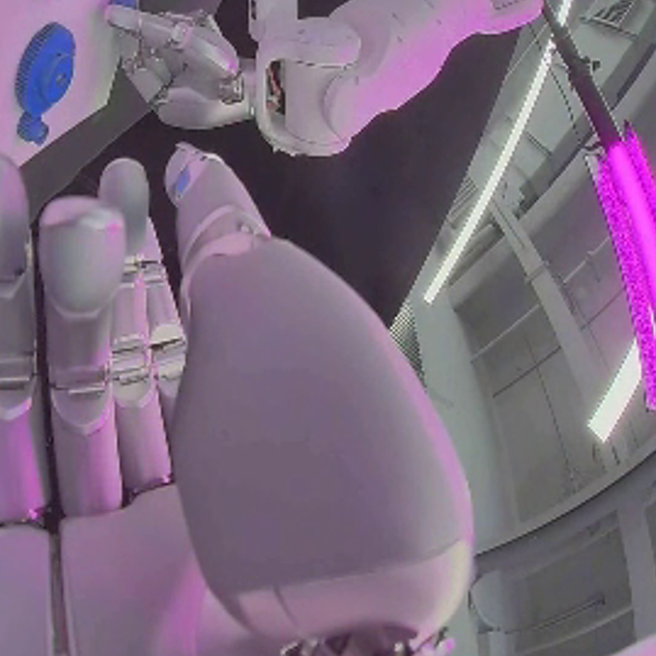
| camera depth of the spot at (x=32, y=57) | 0.13 m. |
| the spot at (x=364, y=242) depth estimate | 1.31 m. |
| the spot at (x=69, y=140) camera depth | 0.25 m. |
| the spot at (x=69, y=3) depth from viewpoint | 0.14 m. |
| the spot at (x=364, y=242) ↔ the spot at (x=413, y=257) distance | 0.24 m. |
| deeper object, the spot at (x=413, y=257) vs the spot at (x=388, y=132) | The spot at (x=413, y=257). |
